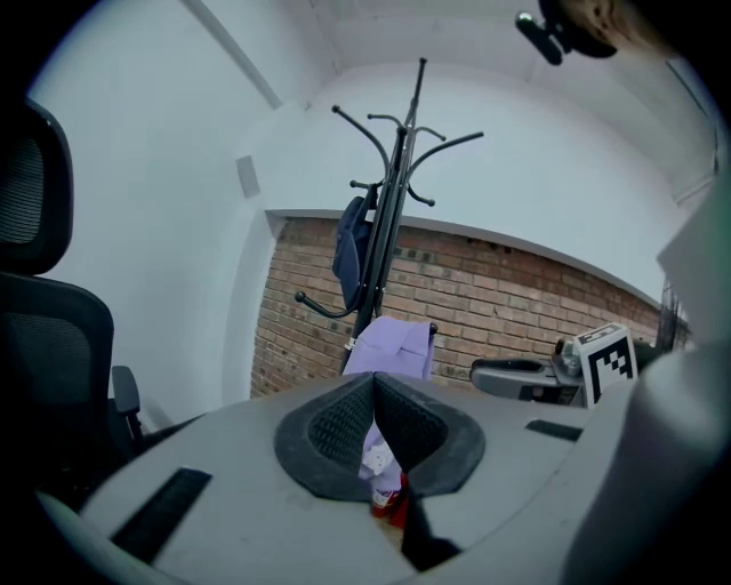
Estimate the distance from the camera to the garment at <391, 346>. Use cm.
About 26.7 cm
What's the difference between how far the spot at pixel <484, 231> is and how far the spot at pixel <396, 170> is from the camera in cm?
About 23.7 cm
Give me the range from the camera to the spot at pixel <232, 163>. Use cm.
About 65.7 cm
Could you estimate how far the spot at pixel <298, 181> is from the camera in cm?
About 77.0 cm
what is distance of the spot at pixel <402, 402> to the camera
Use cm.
About 7.9 cm
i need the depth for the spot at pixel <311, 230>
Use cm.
About 89.2 cm
